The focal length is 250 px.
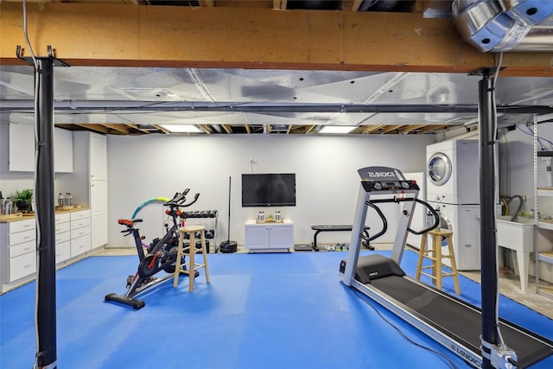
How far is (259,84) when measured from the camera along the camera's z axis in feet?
8.38

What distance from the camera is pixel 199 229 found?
3684 millimetres

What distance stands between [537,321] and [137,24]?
479 centimetres

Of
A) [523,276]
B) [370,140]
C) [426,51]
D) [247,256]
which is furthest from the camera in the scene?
[370,140]

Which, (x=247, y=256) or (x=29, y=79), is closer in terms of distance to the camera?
(x=29, y=79)

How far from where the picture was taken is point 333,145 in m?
6.04

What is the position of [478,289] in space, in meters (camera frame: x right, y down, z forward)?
(2.85, 1.48, 3.52)

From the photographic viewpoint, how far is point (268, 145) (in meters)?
5.95

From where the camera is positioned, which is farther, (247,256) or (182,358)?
(247,256)

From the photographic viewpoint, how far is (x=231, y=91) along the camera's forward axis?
2771 millimetres

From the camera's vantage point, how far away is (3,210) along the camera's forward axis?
12.8 feet

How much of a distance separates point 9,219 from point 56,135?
6.12 ft

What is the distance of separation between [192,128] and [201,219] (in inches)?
83.9

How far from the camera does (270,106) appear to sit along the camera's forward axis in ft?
11.7

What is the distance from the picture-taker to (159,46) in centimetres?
184

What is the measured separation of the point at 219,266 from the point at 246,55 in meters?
3.65

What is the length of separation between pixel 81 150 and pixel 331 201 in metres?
5.62

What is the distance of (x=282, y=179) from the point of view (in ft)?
19.3

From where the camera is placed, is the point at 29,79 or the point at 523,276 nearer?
the point at 29,79

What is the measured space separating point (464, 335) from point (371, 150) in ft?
14.4

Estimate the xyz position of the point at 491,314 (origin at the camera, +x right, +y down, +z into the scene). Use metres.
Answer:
(1.67, 1.02, 1.94)

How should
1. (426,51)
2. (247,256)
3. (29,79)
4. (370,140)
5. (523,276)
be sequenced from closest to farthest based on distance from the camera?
(426,51), (29,79), (523,276), (247,256), (370,140)

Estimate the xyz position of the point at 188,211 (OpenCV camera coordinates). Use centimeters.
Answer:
(-206, 63, 586)
